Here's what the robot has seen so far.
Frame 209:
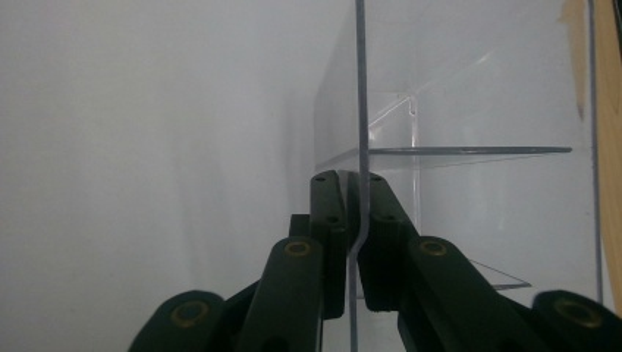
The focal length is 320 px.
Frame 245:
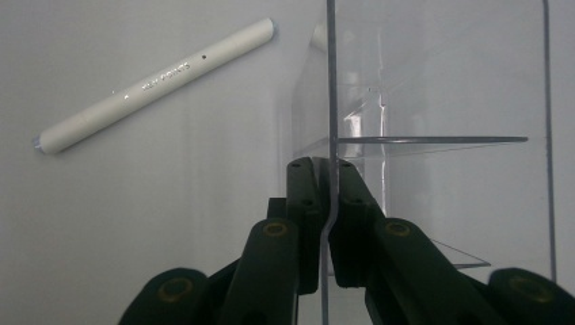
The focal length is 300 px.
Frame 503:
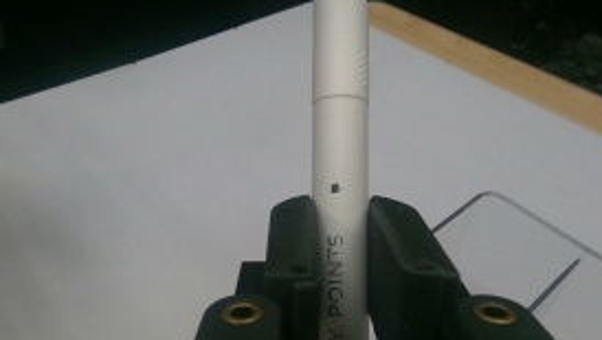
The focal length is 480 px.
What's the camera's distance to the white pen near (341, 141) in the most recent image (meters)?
0.093

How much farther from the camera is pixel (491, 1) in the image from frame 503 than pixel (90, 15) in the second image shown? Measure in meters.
1.397

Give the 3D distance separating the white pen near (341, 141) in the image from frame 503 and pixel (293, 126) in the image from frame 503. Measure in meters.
0.327

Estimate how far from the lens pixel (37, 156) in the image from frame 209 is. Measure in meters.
0.157

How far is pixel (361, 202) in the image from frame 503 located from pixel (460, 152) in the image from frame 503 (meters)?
0.324

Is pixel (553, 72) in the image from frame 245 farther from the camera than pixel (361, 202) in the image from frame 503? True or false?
true

